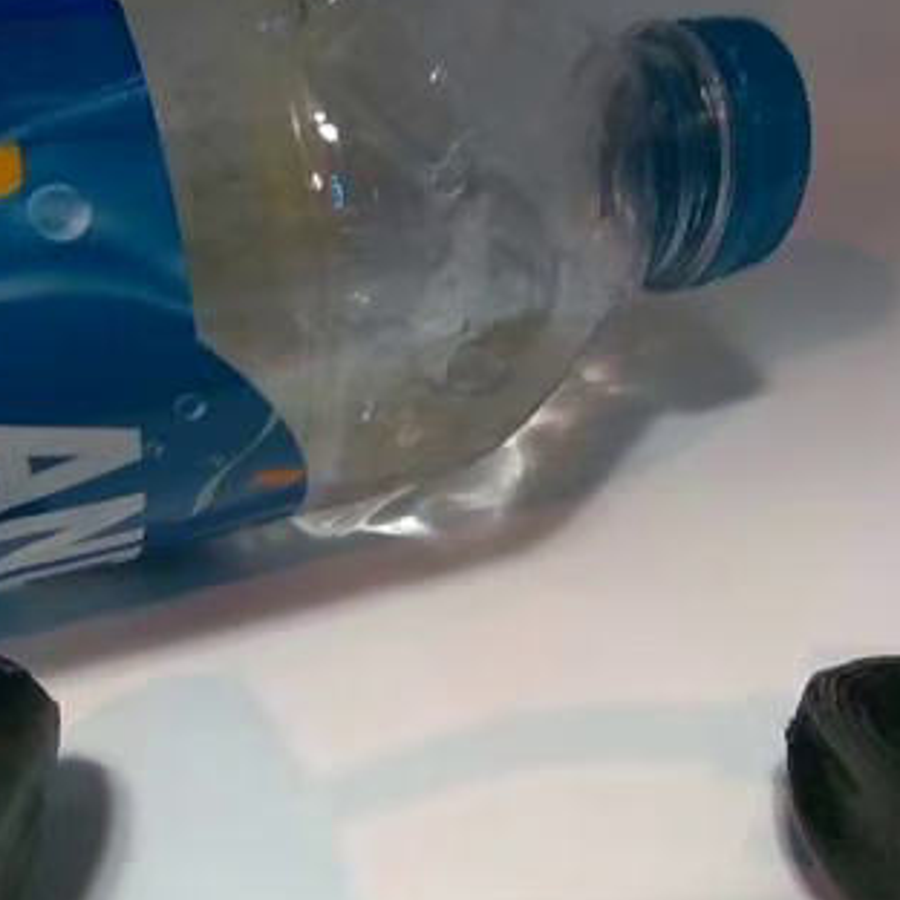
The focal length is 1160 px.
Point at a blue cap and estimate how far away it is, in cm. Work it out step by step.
Position in the image: (725, 125)
Endpoints: (707, 18), (730, 273)
Apparent span = sqrt((730 - 707)^2 + (273 - 18)^2) = 256 px
Physical span ≈ 2.7 cm
Distance = focal length * physical span / apparent span = 1160 * 2.7 / 256 = 12.2 cm
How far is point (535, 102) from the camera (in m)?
0.120
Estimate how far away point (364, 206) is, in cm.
10.8
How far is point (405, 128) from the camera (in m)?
0.110
